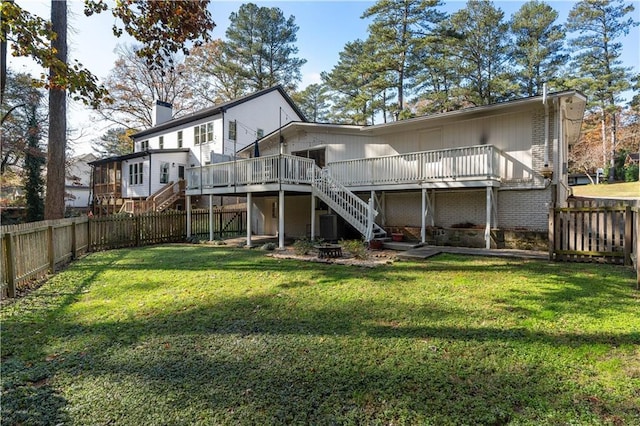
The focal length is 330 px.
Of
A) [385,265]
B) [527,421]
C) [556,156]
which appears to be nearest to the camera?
[527,421]

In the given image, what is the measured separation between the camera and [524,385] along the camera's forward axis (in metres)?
3.05

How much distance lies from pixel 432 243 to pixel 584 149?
32.8 metres

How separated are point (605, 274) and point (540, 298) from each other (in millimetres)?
2504

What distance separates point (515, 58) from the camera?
97.6 feet

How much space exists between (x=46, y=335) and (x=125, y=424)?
2813 mm

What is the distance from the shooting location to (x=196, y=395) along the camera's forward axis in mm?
3039

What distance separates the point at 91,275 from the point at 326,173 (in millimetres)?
8429

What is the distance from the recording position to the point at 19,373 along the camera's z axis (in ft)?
11.5

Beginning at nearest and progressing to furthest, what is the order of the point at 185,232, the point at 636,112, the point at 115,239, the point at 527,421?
the point at 527,421 → the point at 115,239 → the point at 185,232 → the point at 636,112

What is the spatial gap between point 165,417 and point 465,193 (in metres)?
12.1

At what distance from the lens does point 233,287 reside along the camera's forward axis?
21.7ft

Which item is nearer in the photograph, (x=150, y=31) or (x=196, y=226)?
(x=150, y=31)

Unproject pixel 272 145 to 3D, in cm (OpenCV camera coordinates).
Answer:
(-261, -371, 1823)

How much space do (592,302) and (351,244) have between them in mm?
5789

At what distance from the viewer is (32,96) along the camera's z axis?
23172mm

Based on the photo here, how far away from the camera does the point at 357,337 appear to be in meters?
4.16

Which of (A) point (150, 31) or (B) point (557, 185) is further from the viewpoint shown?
(B) point (557, 185)

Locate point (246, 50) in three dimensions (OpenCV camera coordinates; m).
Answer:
(-7.41, -16.38, 33.41)

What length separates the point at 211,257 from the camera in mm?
10203

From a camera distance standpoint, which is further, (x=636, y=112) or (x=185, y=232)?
(x=636, y=112)

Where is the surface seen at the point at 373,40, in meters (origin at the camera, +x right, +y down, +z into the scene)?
(4.67, -15.06, 28.92)

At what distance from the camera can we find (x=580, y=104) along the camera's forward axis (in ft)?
37.4
